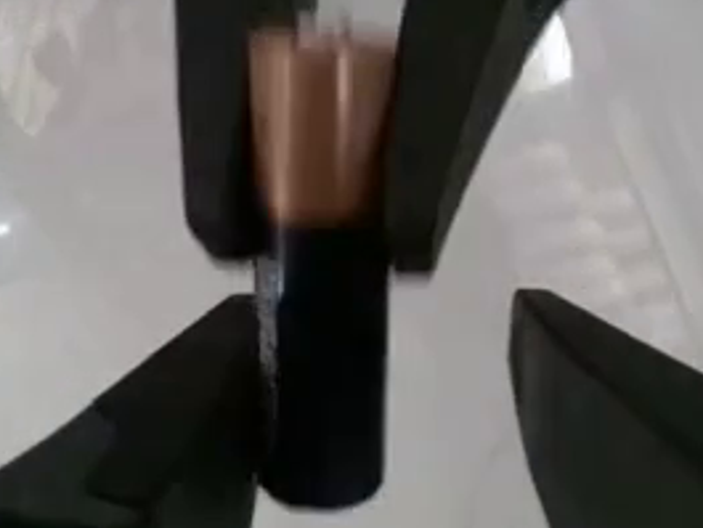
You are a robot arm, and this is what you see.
### If you measured the copper-topped battery at 319,72 with a tape, what would you get along its longest side? (Unit: centimetres) Digits only.
1.8

### The copper-topped battery at 319,72 width? (Unit: centimetres) Digits only.
1.2

